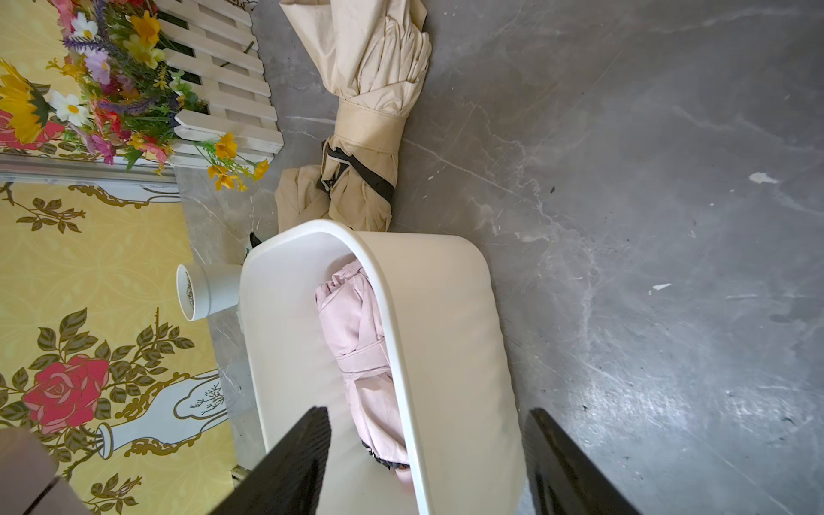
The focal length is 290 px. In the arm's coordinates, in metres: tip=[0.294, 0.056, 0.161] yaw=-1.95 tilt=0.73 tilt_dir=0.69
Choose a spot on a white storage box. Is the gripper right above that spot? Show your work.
White storage box: pixel (427, 272)
Spot straight below the gripper: (553, 307)
Offset right in the picture ≈ -0.045 m
Offset up in the picture ≈ 0.034 m
Picture right, in the arm's axes = (cos(yaw), sin(yaw)) = (cos(-1.95), sin(-1.95)) = (-0.370, -0.929)
Picture up, in the arm's axes = (-sin(yaw), cos(yaw)) = (0.929, -0.370)
Move = offset right × picture right + offset up × picture up = -0.045 × (-0.370, -0.929) + 0.034 × (0.929, -0.370) = (0.048, 0.029) m
New position = tip + move = (0.294, 0.056) + (0.048, 0.029) = (0.342, 0.085) m
Distance to move = √(0.048² + 0.029²) = 0.056 m
Lined up (within 0.02 m)? 0.056 ≥ 0.02, so no
